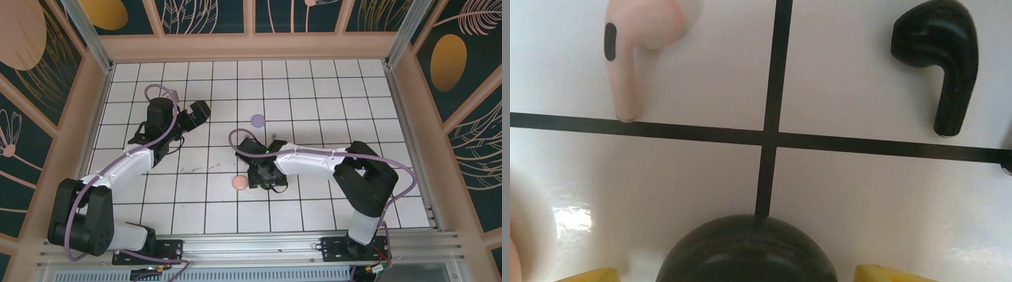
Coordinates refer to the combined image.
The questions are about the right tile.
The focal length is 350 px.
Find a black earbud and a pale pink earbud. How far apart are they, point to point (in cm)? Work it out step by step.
Black earbud: pixel (941, 50), depth ~ 7.6 cm
Pale pink earbud: pixel (636, 38), depth ~ 7.7 cm
Difference in the image plane ~ 6.7 cm
Depth difference = 7.7 - 7.6 = 0.1 cm
Straight-line distance = sqrt(difference in the image plane**2 + depth difference**2) = sqrt(6.7**2 + 0.1**2) = 6.7 cm
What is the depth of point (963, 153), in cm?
9.2
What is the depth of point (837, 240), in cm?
10.0
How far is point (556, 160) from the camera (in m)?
0.094
